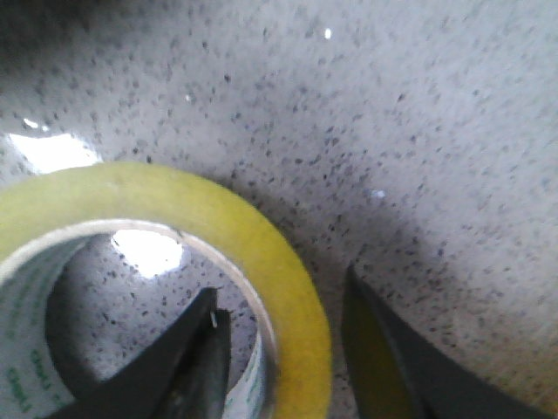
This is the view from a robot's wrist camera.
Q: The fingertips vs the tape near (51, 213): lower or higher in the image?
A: lower
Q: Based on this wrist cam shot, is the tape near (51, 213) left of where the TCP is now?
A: yes
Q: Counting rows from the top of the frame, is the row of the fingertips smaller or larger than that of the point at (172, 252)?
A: larger
